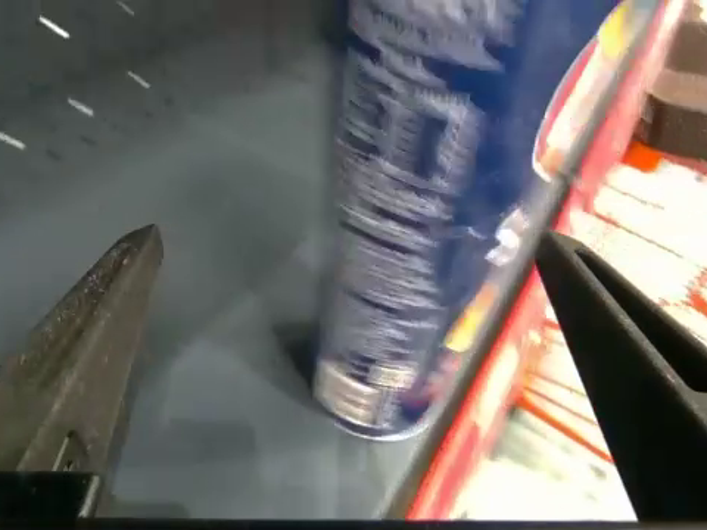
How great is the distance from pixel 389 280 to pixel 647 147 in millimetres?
746

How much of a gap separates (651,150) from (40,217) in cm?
81.0

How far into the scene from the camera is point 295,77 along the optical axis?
420mm

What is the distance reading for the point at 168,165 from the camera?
314mm

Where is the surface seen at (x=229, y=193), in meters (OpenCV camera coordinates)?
(-0.080, -0.046, 0.304)

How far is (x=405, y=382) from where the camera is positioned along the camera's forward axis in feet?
0.61

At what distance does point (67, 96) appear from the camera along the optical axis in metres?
0.27

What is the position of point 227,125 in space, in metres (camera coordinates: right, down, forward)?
(-0.094, -0.104, 0.354)

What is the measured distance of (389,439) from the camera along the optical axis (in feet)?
0.69

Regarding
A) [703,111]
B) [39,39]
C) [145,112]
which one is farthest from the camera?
[703,111]

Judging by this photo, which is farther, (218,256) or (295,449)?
(218,256)

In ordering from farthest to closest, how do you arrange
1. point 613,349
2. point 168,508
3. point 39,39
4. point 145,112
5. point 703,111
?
point 703,111
point 145,112
point 39,39
point 168,508
point 613,349

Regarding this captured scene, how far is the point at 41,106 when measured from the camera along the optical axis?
0.850ft

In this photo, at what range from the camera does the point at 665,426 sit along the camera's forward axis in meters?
0.09

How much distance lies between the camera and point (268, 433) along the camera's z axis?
20.5cm

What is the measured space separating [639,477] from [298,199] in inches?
9.87

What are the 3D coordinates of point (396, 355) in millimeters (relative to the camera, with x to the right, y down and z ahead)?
(16, 33, 177)

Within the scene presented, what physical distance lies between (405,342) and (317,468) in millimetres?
71

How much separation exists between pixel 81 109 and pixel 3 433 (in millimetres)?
271

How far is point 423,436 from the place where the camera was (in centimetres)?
21.7

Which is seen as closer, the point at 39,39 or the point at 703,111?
the point at 39,39

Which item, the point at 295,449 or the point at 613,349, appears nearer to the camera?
the point at 613,349

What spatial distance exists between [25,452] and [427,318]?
12.5cm
